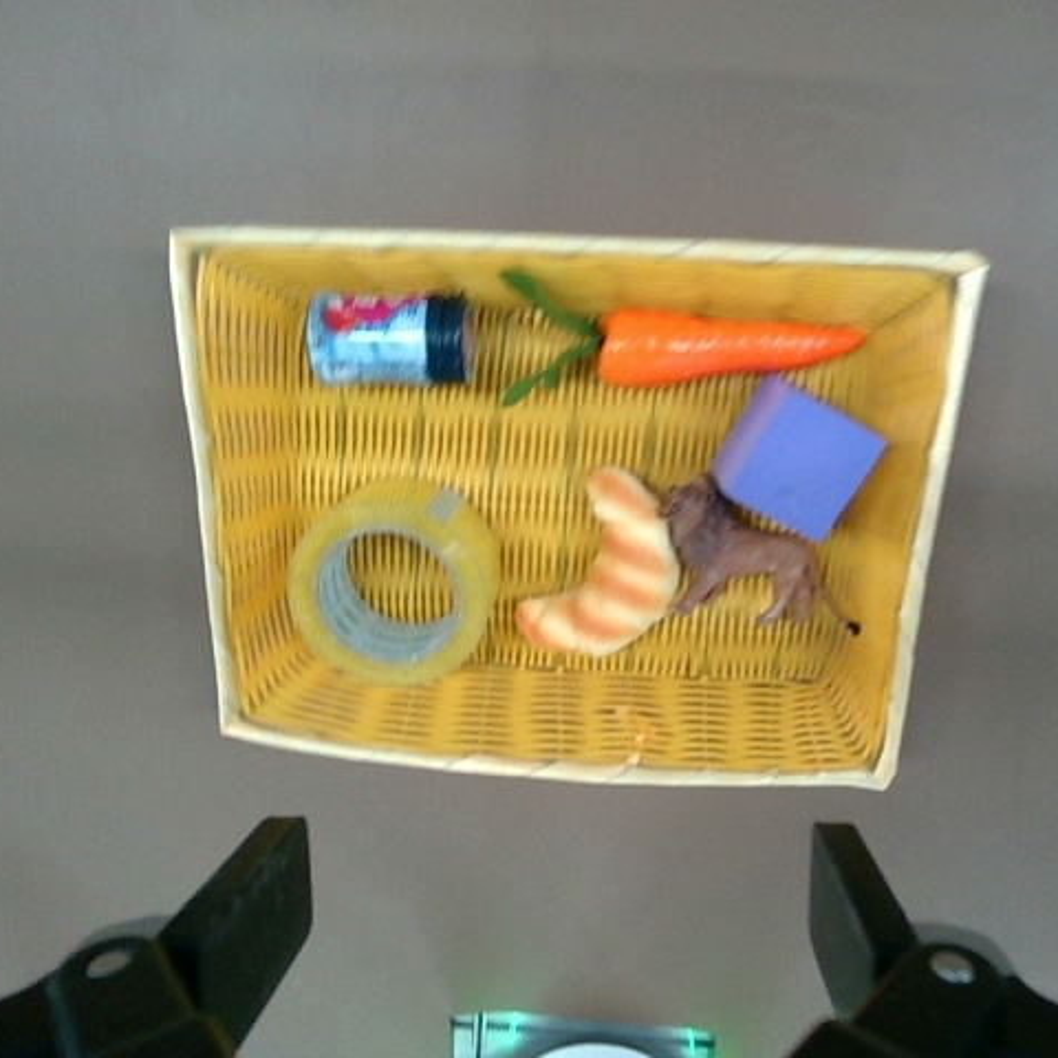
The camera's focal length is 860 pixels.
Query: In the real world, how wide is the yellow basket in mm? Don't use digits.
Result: three hundred eighty-two millimetres
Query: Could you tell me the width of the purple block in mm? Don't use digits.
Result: seventy-two millimetres
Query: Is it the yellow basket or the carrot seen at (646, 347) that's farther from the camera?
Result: the yellow basket
